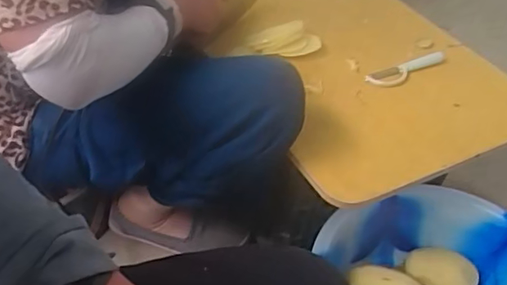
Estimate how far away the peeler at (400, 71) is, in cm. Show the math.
Opposite edges: (366, 82), (445, 55)
Real span ≈ 12.7 cm
Span in the image = sqrt((445 - 366)^2 + (82 - 55)^2) = 83 px
Focal length ≈ 530 px
Distance from the camera = focal length * real span / span in the image = 530 * 12.7 / 83 = 81.1 cm
